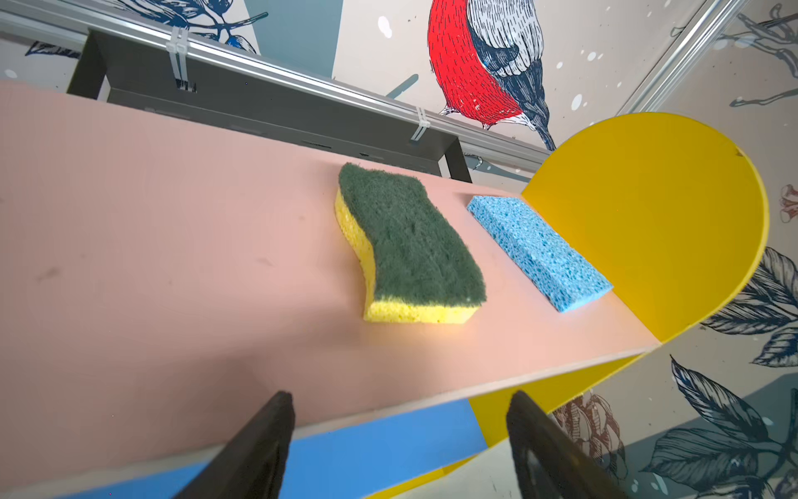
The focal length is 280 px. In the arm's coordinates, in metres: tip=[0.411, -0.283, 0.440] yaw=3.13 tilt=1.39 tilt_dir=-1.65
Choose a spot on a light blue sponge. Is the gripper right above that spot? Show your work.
Light blue sponge: pixel (558, 269)
Going straight down, the gripper lands at: (374, 431)
Gap right in the image ≈ 0.141 m
Gap up in the image ≈ 0.121 m
Image right, in the arm's axes = (cos(yaw), sin(yaw)) = (cos(3.13), sin(3.13)) = (-1.000, 0.012)
Image up, in the arm's axes = (-sin(yaw), cos(yaw)) = (-0.012, -1.000)
Move = gap right · image right + gap up · image up = 0.141 · (-1.000, 0.012) + 0.121 · (-0.012, -1.000) = (-0.142, -0.119) m
Target = tip + move = (0.411, -0.283) + (-0.142, -0.119) = (0.269, -0.402) m
Length of the move = √((-0.142)² + (-0.119)²) = 0.185 m
Lined up (within 0.02 m)? 0.185 ≥ 0.02, so no
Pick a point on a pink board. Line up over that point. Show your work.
Pink board: pixel (181, 277)
Going straight down, the gripper lands at: (374, 431)
Gap right in the image ≈ -0.090 m
Gap up in the image ≈ 0.043 m
Image right, in the arm's axes = (cos(yaw), sin(yaw)) = (cos(3.13), sin(3.13)) = (-1.000, 0.012)
Image up, in the arm's axes = (-sin(yaw), cos(yaw)) = (-0.012, -1.000)
Move = gap right · image right + gap up · image up = -0.090 · (-1.000, 0.012) + 0.043 · (-0.012, -1.000) = (0.089, -0.044) m
Target = tip + move = (0.411, -0.283) + (0.089, -0.044) = (0.500, -0.327) m
Length of the move = √(0.089² + (-0.044)²) = 0.099 m
Lined up already (within 0.02 m)? 0.099 ≥ 0.02, so no
